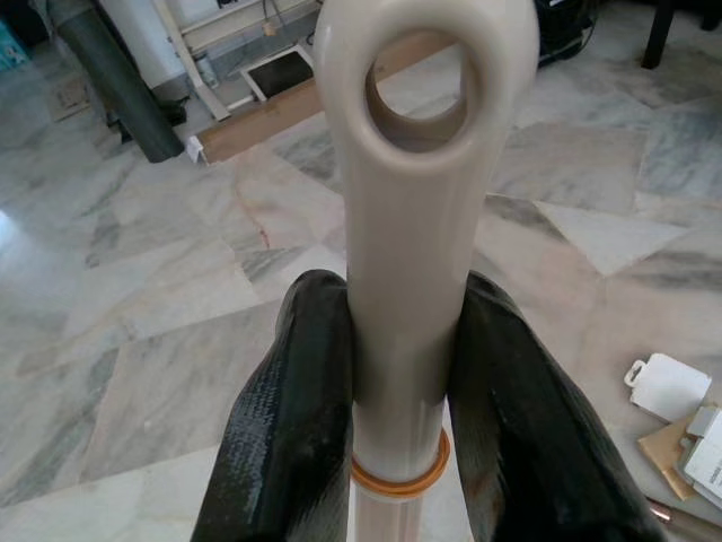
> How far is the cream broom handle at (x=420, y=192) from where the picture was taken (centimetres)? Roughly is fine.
Somewhere near 6 cm.
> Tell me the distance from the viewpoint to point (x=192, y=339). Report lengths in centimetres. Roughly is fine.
I'd estimate 101 cm.
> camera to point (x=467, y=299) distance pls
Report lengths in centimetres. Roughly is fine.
It's about 8 cm away.
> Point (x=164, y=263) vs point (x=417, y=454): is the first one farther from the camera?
Yes
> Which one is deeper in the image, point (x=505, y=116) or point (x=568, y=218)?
I'd go with point (x=568, y=218).
